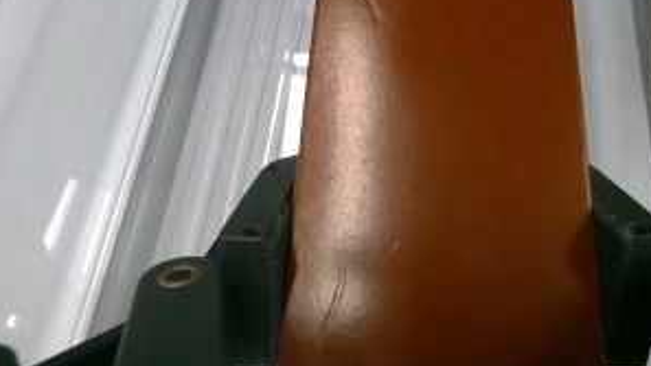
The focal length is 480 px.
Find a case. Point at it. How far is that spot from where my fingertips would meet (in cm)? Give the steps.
Where the fingertips would meet: pixel (418, 189), depth ≈ 11.2 cm
Case: pixel (448, 152), depth ≈ 7.6 cm
Forward = object depth - fingertip depth = 7.6 - 11.2 = -3.6 cm
Right of the fingertips ≈ 0.1 cm
Down from the fingertips ≈ -0.8 cm
Total distance = sqrt(forward^2 + right^2 + down^2) = sqrt((-3.6)^2 + 0.1^2 + (-0.8)^2) = 3.7 cm
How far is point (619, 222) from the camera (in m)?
0.070
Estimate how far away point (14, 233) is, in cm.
16.1
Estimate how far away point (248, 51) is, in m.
0.189
